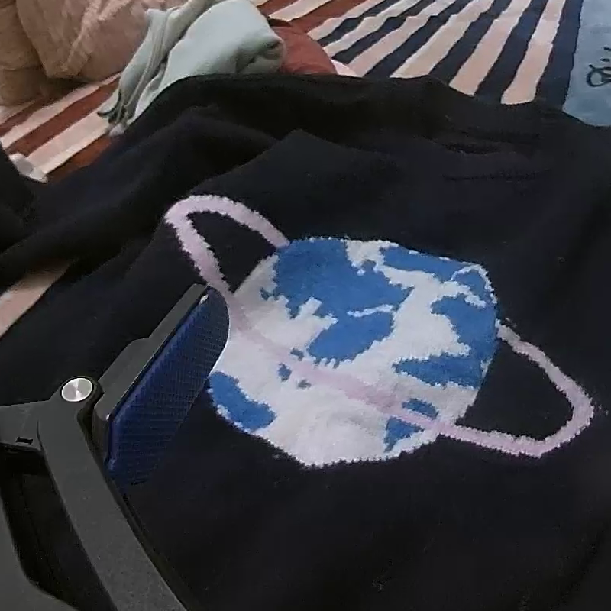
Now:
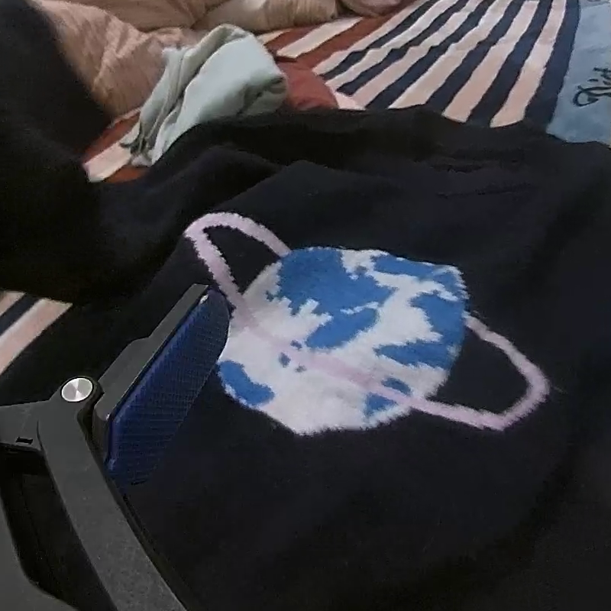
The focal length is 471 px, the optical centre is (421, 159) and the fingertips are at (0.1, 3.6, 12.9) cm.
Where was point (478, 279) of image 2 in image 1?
[504, 279]
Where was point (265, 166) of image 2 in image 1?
[256, 140]
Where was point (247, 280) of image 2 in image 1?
[240, 276]
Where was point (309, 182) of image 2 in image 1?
[306, 160]
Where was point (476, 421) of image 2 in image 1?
[513, 448]
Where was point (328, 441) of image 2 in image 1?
[341, 473]
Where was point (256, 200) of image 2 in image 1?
[247, 181]
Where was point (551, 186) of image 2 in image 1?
[570, 174]
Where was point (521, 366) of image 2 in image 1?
[559, 383]
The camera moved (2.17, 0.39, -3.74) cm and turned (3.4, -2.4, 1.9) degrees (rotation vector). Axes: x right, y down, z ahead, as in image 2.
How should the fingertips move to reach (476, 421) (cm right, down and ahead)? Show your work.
In image 1: (513, 448)
Lens distortion: too large to triangulate
Depth by eye: about 18.5 cm
Right of the camera: about 2.4 cm
Down from the camera: about 11.6 cm
Offset = (right, down, depth) - fingertips = (2.4, 11.6, 18.5) - (0.1, 3.6, 12.9) = (2.3, 8.0, 5.6) cm
Between the fingers? no
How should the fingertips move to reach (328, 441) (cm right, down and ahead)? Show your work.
In image 1: (341, 473)
Lens distortion: too large to triangulate
Depth by eye: about 17.7 cm
Right of the camera: about -4.1 cm
Down from the camera: about 12.4 cm
Offset = (right, down, depth) - fingertips = (-4.1, 12.4, 17.7) - (0.1, 3.6, 12.9) = (-4.2, 8.8, 4.8) cm
Between the fingers? no
